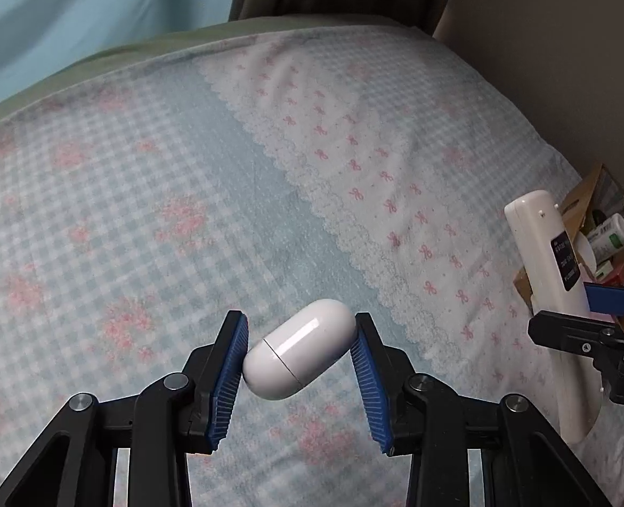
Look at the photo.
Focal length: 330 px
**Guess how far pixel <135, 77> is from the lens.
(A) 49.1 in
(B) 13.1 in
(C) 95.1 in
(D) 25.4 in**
(B)

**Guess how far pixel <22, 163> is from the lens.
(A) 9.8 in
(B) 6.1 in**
(A)

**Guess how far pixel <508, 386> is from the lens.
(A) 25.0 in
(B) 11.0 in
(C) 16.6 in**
(B)

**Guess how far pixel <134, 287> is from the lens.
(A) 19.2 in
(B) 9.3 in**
(B)

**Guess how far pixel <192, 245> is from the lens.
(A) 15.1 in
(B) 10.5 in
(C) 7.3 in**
(B)

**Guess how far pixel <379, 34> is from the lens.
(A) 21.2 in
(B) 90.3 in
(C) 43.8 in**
(A)

